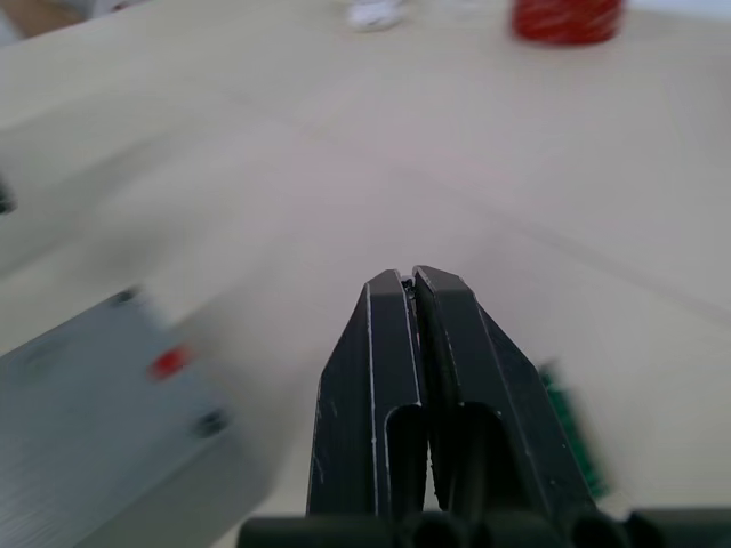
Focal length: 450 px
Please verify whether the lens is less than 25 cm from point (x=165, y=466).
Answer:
yep
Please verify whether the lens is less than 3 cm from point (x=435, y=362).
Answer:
nope
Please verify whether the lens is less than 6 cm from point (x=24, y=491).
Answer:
nope
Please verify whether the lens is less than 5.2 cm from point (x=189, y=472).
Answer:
nope
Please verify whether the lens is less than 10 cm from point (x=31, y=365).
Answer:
nope
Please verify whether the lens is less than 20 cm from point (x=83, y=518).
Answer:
yep
